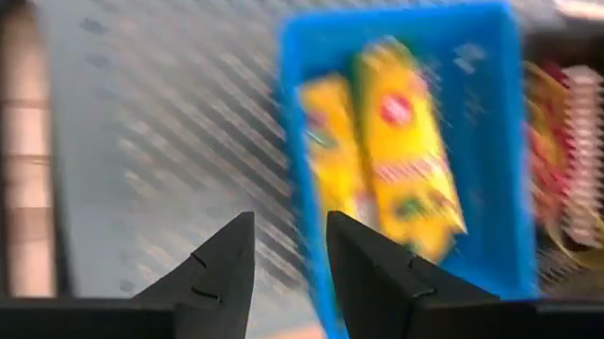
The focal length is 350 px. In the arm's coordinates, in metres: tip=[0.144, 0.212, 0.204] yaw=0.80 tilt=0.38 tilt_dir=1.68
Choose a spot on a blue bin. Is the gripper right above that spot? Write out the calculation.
Blue bin: at (460, 35)
Spot straight below the gripper: (215, 171)
Gap right in the picture ~ 0.146 m
Gap up in the picture ~ 0.094 m
Picture right, in the arm's axes = (cos(yaw), sin(yaw)) = (cos(0.80), sin(0.80)) = (0.697, 0.717)
Picture up, in the arm's axes = (-sin(yaw), cos(yaw)) = (-0.717, 0.697)
Move = gap right * picture right + gap up * picture up = 0.146 * (0.697, 0.717) + 0.094 * (-0.717, 0.697) = (0.034, 0.170) m
New position = tip + move = (0.144, 0.212) + (0.034, 0.170) = (0.178, 0.382) m
Length of the move = sqrt(0.034**2 + 0.170**2) = 0.173 m
Lined up (within 0.02 m)? 0.173 >= 0.02, so no
